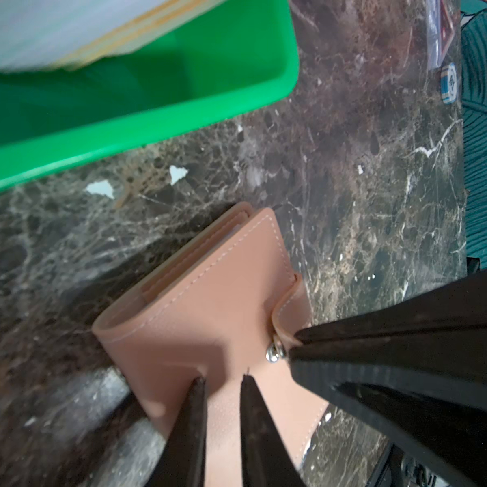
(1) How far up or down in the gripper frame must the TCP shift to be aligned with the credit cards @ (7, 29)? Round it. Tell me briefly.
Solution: I'd say 10 centimetres up.
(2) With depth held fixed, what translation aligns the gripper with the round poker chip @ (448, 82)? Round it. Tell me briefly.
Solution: You'd go 25 centimetres to the right and 9 centimetres up.
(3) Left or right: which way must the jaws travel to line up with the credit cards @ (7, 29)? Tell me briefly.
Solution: The credit cards @ (7, 29)? left.
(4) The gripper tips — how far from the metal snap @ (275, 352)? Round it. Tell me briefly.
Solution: Around 3 centimetres to the metal snap @ (275, 352).
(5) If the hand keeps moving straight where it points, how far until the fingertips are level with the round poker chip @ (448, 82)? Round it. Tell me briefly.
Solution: I'd say 27 centimetres.
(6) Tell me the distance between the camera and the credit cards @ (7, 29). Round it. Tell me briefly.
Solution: Approximately 6 centimetres.
